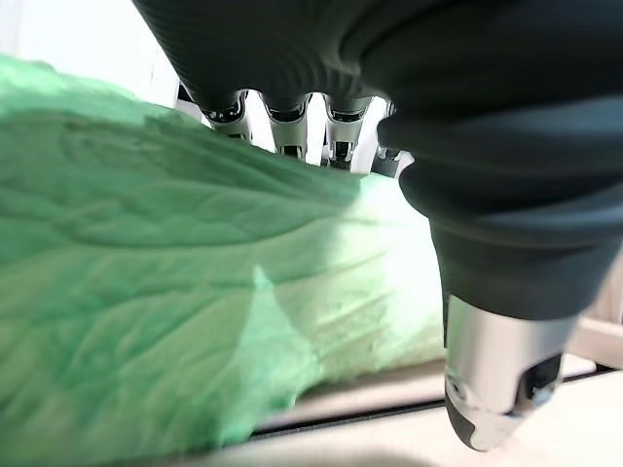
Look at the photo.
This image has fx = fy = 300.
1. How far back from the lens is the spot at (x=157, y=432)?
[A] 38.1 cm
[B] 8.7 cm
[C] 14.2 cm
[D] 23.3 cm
[B] 8.7 cm
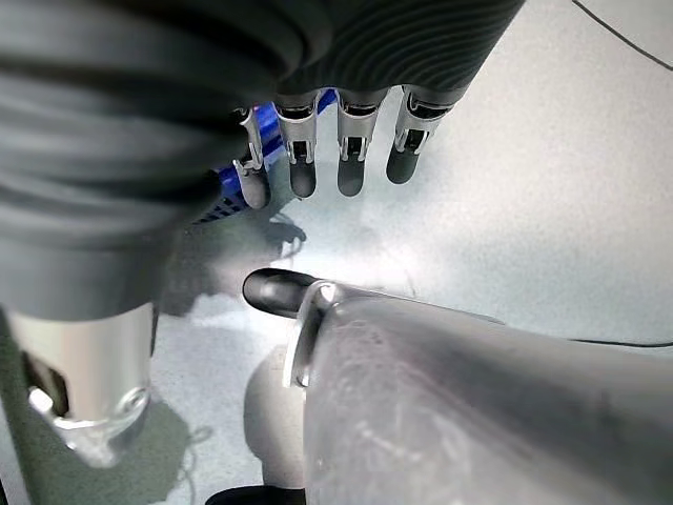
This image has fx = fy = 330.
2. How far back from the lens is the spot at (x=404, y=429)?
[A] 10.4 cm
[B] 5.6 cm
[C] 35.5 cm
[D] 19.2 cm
[A] 10.4 cm
